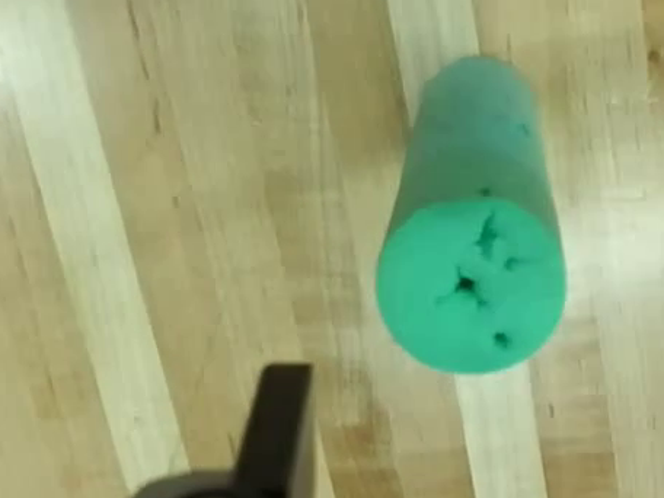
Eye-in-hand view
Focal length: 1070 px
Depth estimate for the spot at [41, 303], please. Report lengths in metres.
0.40 m
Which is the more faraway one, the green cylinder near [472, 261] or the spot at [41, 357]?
the spot at [41, 357]
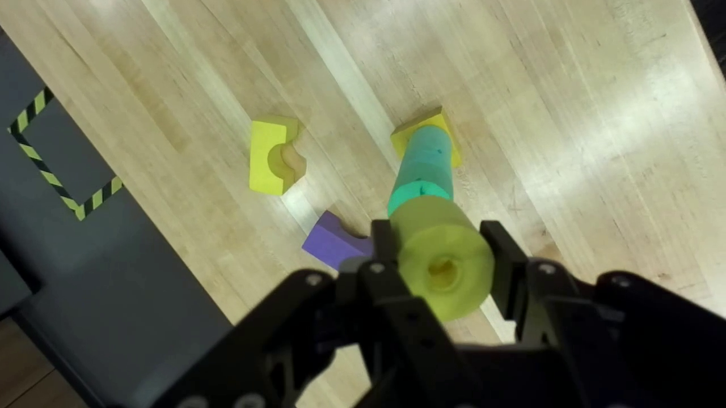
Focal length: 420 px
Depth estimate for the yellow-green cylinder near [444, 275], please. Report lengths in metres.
0.15 m
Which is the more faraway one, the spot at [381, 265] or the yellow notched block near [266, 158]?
the yellow notched block near [266, 158]
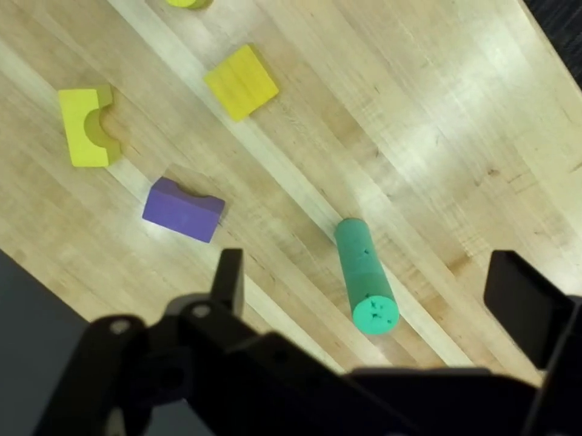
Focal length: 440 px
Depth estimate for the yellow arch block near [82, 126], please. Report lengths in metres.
0.43 m
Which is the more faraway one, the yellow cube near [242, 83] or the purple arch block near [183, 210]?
the purple arch block
